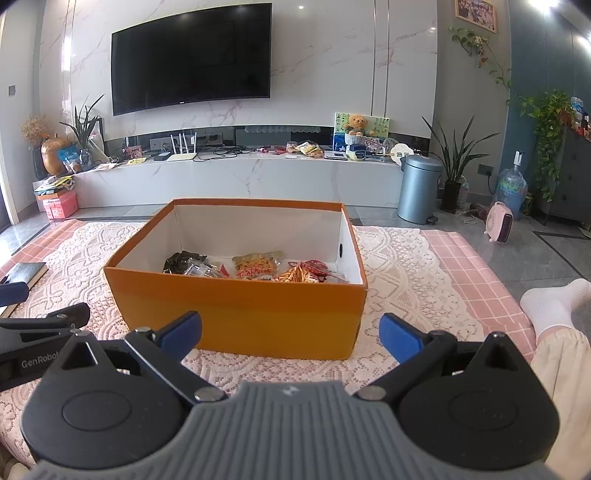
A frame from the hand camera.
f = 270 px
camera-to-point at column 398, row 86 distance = 1.6 m
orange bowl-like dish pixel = not in frame
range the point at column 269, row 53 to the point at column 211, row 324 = 1.7 m
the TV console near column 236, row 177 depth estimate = 1.7 m
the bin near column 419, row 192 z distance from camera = 1.5 m
